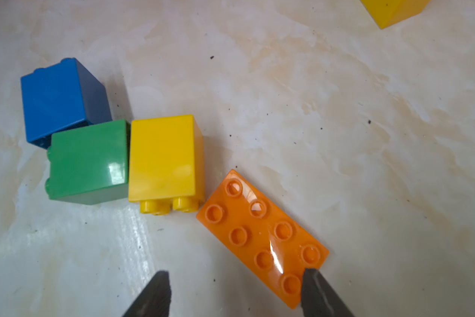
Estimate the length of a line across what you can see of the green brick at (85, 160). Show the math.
Real size ≈ 4.0 cm
Edges: (49, 160), (128, 162)
Apparent size = √((128 − 49)² + (162 − 160)²) = 79 px
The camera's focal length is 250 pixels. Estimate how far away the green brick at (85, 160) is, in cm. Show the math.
Distance = focal length × real size / apparent size = 250 × 4.0 / 79 = 12.7 cm
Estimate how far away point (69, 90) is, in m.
0.137
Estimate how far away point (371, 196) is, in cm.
14.2
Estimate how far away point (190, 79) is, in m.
0.170
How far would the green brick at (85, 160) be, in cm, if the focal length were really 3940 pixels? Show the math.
Distance = focal length × real size / apparent size = 3940 × 4.0 / 79 = 199.5 cm
